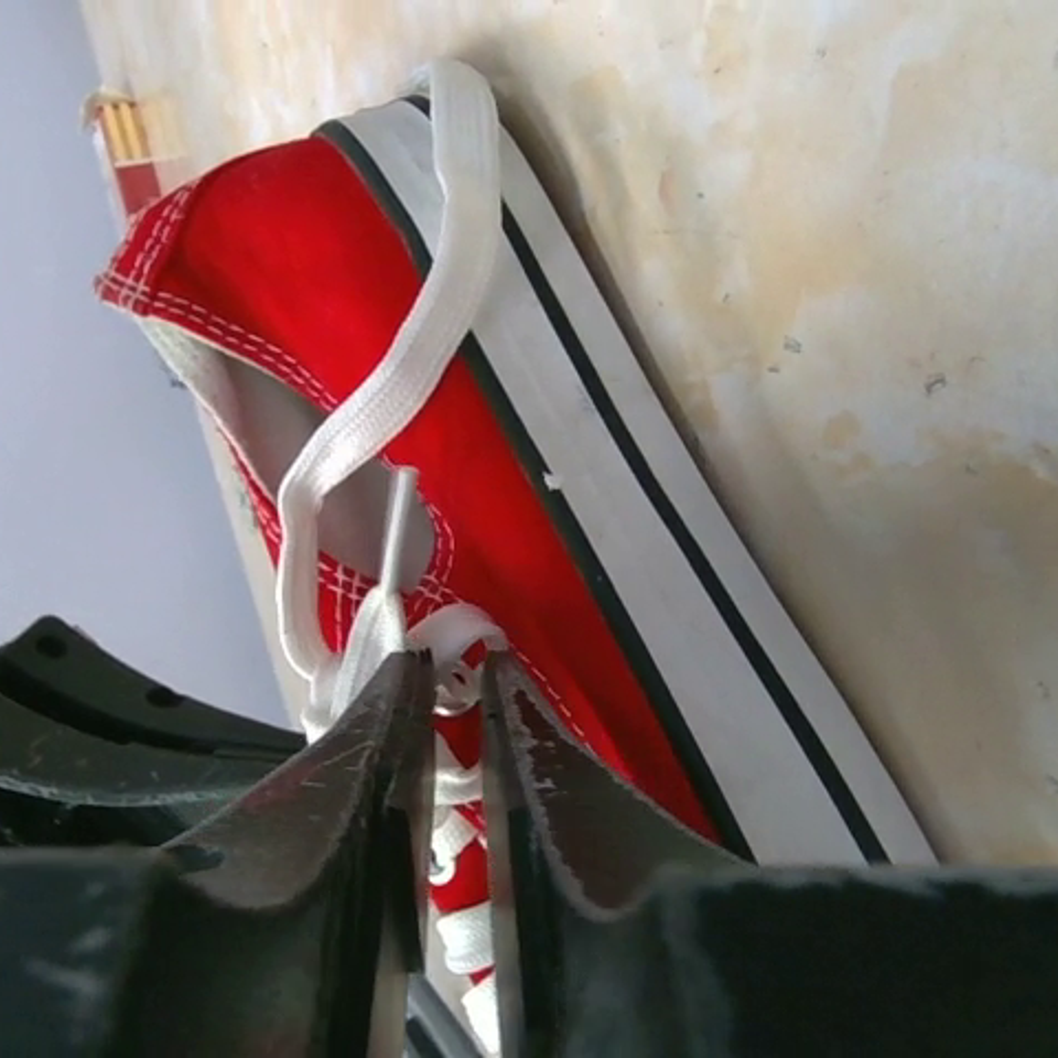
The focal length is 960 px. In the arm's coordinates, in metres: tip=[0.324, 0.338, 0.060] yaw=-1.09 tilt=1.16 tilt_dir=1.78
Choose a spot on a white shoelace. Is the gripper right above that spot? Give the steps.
White shoelace: at (384, 406)
Going straight down, the gripper lands at: (680, 597)
Error right in the image ≈ -0.020 m
Error up in the image ≈ 0.037 m
Image right, in the arm's axes = (cos(yaw), sin(yaw)) = (cos(-1.09), sin(-1.09)) = (0.462, -0.887)
Image up, in the arm's axes = (-sin(yaw), cos(yaw)) = (0.887, 0.462)
Move = error right × image right + error up × image up = -0.020 × (0.462, -0.887) + 0.037 × (0.887, 0.462) = (0.024, 0.035) m
New position = tip + move = (0.324, 0.338) + (0.024, 0.035) = (0.348, 0.373) m
Distance to move = √(0.024² + 0.035²) = 0.042 m
Lined up (within 0.02 m)? 0.042 ≥ 0.02, so no
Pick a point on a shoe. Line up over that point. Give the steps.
Shoe: at (358, 292)
Going straight down, the gripper lands at: (680, 597)
Error right in the image ≈ -0.043 m
Error up in the image ≈ 0.045 m
Image right, in the arm's axes = (cos(yaw), sin(yaw)) = (cos(-1.09), sin(-1.09)) = (0.462, -0.887)
Image up, in the arm's axes = (-sin(yaw), cos(yaw)) = (0.887, 0.462)
Move = error right × image right + error up × image up = -0.043 × (0.462, -0.887) + 0.045 × (0.887, 0.462) = (0.020, 0.059) m
New position = tip + move = (0.324, 0.338) + (0.020, 0.059) = (0.344, 0.397) m
Distance to move = √(0.020² + 0.059²) = 0.062 m
Already lined up (within 0.02 m)? 0.062 ≥ 0.02, so no
